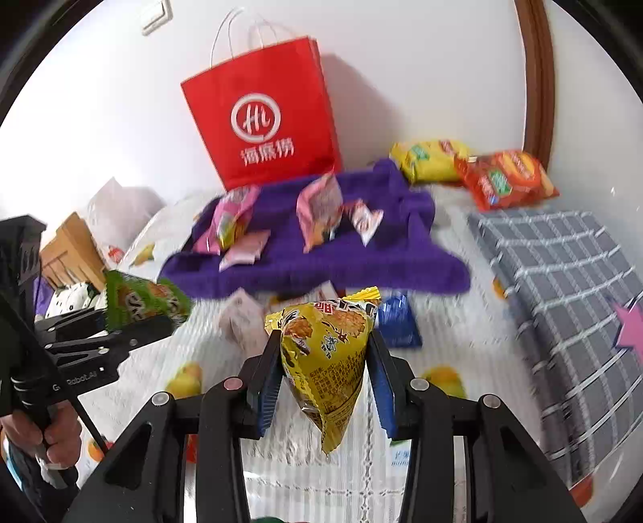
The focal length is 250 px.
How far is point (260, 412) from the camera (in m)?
0.067
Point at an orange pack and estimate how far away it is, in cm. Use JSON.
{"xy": [506, 181], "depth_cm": 28.5}
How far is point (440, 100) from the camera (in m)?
0.376
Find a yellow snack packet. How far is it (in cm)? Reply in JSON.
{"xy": [328, 354], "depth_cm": 9.1}
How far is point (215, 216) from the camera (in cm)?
31.9
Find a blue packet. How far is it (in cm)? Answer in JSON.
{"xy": [398, 322], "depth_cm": 21.0}
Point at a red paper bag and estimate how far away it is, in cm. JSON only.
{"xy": [265, 120], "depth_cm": 33.4}
